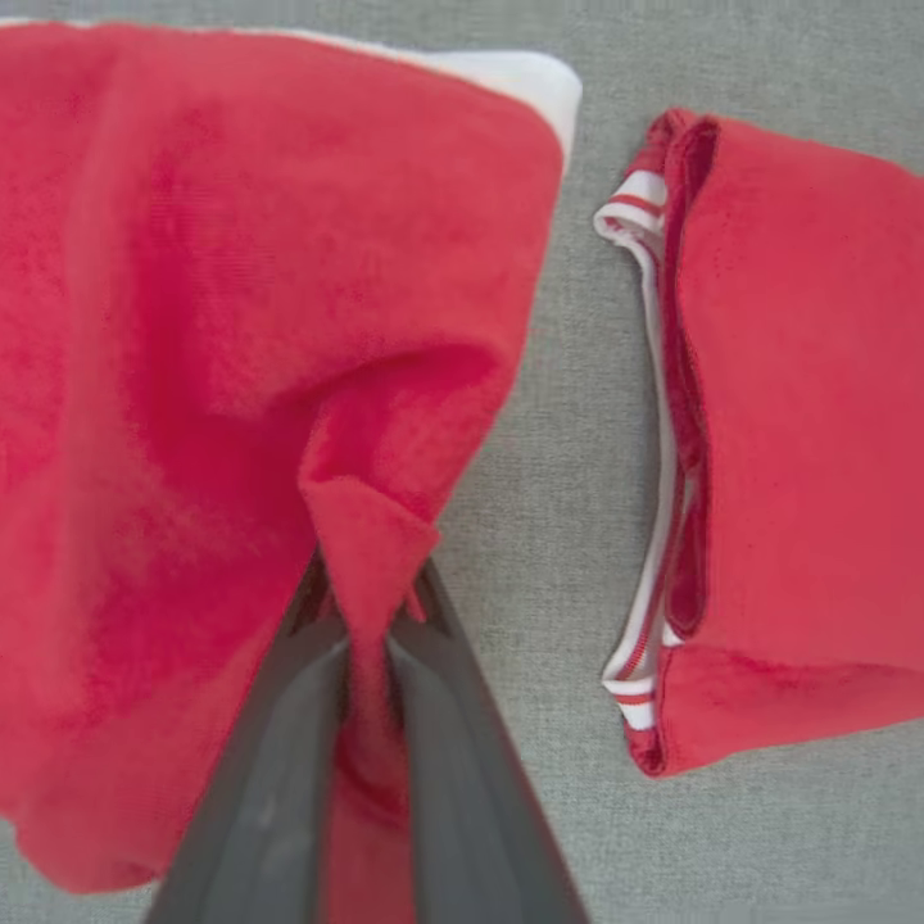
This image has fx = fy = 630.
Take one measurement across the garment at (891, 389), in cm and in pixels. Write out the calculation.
Physical size ≈ 16.6 cm
Endpoints: (887, 163), (898, 720)
Size in the image = √((898 - 887)² + (720 - 163)²) = 557 px
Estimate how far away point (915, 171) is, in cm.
20.3
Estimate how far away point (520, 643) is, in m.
0.19
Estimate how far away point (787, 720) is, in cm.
18.4
